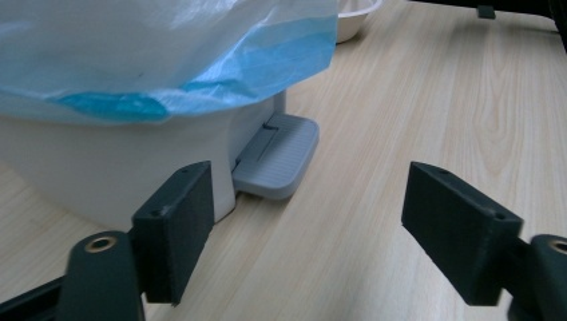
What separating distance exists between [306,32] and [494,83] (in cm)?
24.2

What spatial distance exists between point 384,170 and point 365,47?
205 mm

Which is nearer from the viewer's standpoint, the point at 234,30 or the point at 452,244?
the point at 452,244

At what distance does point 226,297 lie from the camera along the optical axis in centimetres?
15.4

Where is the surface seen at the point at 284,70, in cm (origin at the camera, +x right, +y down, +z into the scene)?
(0.0, -4.2, 13.4)

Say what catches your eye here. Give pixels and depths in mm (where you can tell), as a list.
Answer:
- grey ribbed foot pedal (280, 157): 184 mm
- blue band (257, 68)

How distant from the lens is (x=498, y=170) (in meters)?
0.207

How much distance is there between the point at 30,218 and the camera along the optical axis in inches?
7.67

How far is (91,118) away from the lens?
9.8 centimetres

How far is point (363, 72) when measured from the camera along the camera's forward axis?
312mm

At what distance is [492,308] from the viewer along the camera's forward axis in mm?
136

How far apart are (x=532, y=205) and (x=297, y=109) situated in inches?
7.36

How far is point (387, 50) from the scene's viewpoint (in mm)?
347

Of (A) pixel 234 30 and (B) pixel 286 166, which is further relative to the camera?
(B) pixel 286 166

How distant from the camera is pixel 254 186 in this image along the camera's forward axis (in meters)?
0.172

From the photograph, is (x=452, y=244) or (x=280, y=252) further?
(x=280, y=252)

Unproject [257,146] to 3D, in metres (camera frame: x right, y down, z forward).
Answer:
(-0.017, -0.009, 0.191)

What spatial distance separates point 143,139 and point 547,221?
23.2 centimetres
